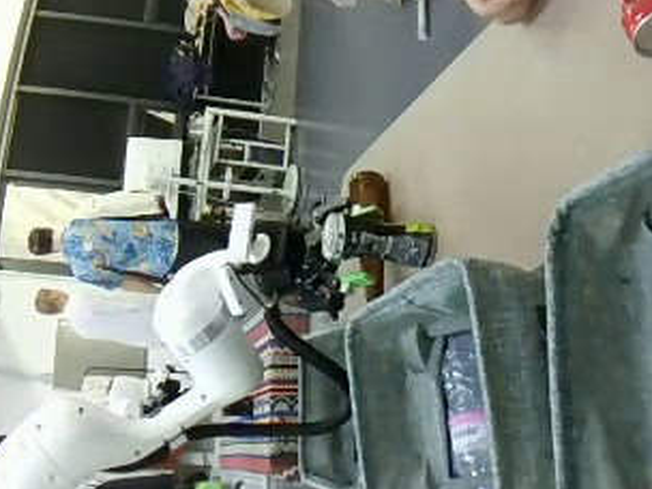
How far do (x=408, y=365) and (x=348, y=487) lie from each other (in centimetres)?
28.1

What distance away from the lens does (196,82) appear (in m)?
5.682

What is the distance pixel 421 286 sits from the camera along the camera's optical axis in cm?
68.0

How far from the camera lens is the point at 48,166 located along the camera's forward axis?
5.923 metres

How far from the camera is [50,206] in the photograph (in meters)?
5.868

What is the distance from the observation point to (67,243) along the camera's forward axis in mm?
4237

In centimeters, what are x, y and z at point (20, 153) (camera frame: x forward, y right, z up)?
(587.8, -245.6, 72.7)

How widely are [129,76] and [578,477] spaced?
614.2 cm

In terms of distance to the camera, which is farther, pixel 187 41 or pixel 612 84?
pixel 187 41

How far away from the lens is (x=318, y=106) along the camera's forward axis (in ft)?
15.964

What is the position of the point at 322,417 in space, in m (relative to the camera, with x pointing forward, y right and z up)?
(1.166, -0.008, -0.262)

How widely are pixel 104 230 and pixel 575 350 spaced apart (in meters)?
4.078

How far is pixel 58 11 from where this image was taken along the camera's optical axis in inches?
238.55

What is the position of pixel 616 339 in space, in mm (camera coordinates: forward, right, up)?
(507, 200, -66)

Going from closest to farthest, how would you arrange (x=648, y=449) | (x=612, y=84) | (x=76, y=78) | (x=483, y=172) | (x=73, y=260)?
(x=648, y=449), (x=612, y=84), (x=483, y=172), (x=73, y=260), (x=76, y=78)

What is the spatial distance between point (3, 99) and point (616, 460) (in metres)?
5.719

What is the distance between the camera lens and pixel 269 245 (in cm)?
97.9

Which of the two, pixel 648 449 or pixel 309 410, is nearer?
pixel 648 449

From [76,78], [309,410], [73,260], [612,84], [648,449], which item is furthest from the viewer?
[76,78]

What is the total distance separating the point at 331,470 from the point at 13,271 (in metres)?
5.136

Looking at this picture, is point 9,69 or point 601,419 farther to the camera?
point 9,69

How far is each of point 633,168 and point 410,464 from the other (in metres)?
0.500

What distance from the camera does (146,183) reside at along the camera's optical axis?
5201 millimetres
